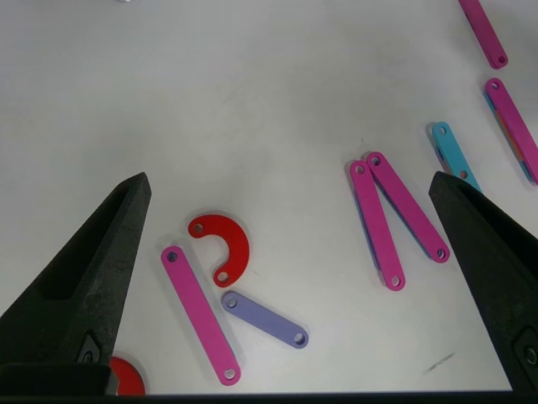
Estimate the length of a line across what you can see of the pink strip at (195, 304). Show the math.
Real size ≈ 13.1 cm
Opposite edges: (167, 247), (234, 383)
Size in the image = √((234 - 167)² + (383 - 247)²) = 152 px
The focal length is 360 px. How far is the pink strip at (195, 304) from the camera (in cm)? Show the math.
Distance from the camera = focal length · real size / size in the image = 360 · 13.1 / 152 = 31.0 cm
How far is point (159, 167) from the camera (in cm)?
33.7
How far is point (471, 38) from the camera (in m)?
0.41
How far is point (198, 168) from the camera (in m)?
0.34
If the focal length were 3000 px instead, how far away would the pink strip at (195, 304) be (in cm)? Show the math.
Distance from the camera = focal length · real size / size in the image = 3000 · 13.1 / 152 = 258.6 cm
